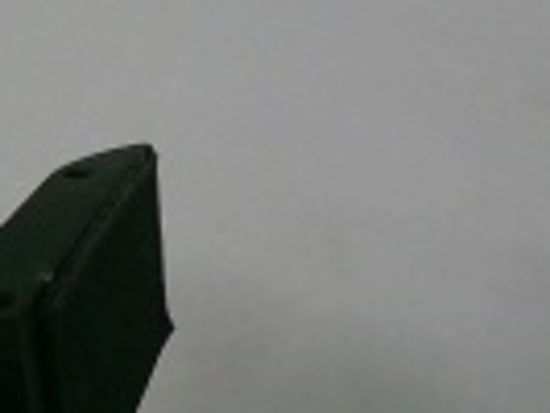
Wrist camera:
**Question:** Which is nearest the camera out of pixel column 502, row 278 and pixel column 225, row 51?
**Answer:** pixel column 502, row 278

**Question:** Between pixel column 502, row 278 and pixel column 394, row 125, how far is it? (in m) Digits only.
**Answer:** 0.04

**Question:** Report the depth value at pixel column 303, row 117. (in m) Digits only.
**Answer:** 0.17

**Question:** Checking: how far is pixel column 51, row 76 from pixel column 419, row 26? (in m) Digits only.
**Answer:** 0.08

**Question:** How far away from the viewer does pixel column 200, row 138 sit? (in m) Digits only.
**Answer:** 0.17

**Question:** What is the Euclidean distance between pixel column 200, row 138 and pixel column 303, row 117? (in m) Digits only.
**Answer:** 0.02

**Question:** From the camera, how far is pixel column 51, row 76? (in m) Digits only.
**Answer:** 0.18

